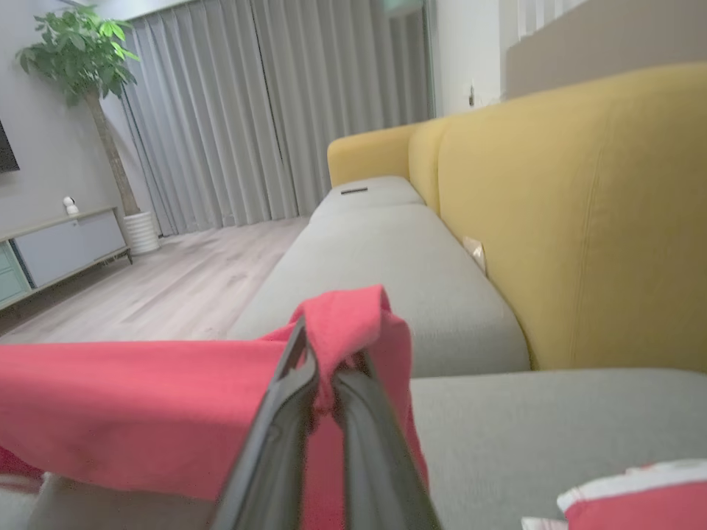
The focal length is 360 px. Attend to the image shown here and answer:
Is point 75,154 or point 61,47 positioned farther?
point 75,154

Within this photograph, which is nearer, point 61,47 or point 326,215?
point 326,215

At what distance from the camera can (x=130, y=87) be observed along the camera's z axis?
351.7cm

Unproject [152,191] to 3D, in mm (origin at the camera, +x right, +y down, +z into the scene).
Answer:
(-2182, -807, 3821)

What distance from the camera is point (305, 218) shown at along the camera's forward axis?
3681mm

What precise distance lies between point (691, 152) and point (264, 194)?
143.47 inches

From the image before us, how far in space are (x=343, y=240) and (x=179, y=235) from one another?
326.1cm

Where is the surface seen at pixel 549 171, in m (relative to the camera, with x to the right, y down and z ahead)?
(0.280, -0.134, 0.556)

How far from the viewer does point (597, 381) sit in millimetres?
412

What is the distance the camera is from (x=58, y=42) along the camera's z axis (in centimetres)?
253.3

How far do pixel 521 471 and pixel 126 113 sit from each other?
4.449 m

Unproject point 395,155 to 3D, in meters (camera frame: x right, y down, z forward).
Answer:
(0.299, -0.786, 2.731)

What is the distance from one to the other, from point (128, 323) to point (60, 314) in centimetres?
65.6

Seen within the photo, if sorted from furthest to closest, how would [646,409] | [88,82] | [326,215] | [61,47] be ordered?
1. [88,82]
2. [61,47]
3. [326,215]
4. [646,409]

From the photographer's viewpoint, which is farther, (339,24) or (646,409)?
(339,24)

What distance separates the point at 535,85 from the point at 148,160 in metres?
3.704

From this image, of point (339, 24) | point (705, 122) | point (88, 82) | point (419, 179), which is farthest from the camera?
point (339, 24)

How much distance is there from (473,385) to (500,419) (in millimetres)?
68

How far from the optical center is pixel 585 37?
990 mm

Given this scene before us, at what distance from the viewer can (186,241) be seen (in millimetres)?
3501

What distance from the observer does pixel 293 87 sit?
347.2cm

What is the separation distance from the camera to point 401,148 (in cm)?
270.8

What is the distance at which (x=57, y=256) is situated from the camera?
2.178m
